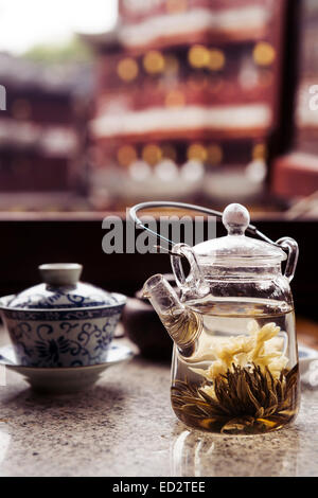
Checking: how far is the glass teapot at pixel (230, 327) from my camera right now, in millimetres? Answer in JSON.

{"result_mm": 567}

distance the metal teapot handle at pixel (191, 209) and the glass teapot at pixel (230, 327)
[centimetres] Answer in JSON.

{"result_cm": 10.3}

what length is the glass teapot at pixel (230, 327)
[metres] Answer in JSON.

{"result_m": 0.134}

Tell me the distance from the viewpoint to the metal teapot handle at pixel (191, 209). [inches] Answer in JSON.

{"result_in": 25.0}

